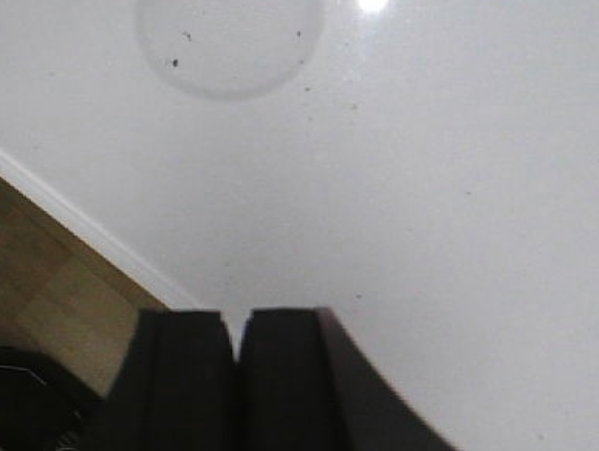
Compare the depth of the spot at <539, 351> and the spot at <118, 385>; which is closer to the camera? spot at <118, 385>
Compare the depth of the spot at <584, 3> and the spot at <2, 307>; which is closer to the camera? spot at <584, 3>
What's the distance between the spot at <2, 307> and the spot at <118, 385>? Answer in inches. Just the number. 43.7
Under 6.1 inches from the camera, the spot at <332, 121>? no
Less than 20 inches from the camera: is that where the spot at <268, 27> is? yes
In this photo, does the spot at <335, 296> lie less than 10 inches from the point the shot was taken from? no
Give me the direct distance from the spot at <584, 3> to the spot at <539, 351>. Answer in inches. Just the number. 6.7
